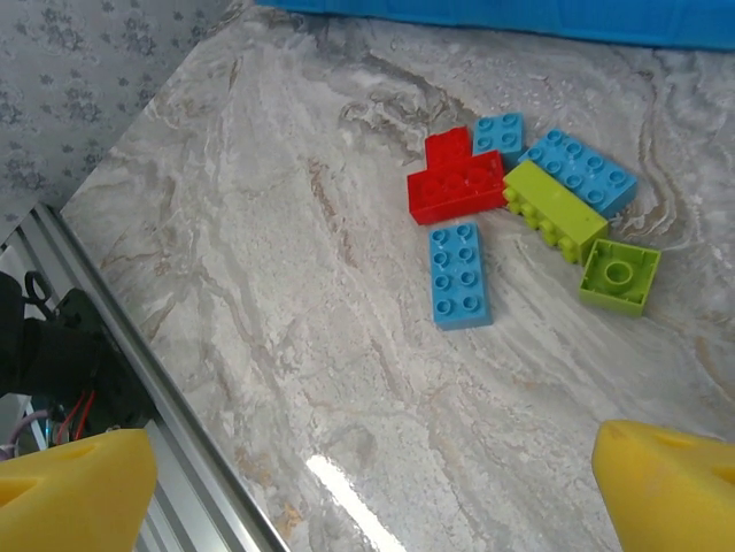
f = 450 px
How long is the long lime brick at pixel (570, 224), measured along its longest visible side in inches? Tell me briefly.
Best guess, 2.6in.
In this picture, how far from the camera is the small lime green brick at pixel (618, 269) in inches? Answer in a sentence.
The camera is 9.4in from the small lime green brick at pixel (618, 269).
Width across the long lime brick at pixel (570, 224), please. (in inches) Tell me briefly.
Somewhere near 1.0in.
Give me the range from the camera to the bright blue tray at pixel (674, 23). (in inches) Tell me briefly.
10.1in or so.
Tell me the distance between the camera and the long lime brick at pixel (570, 224). (in inches) Tell me briefly.
That's 9.6in.
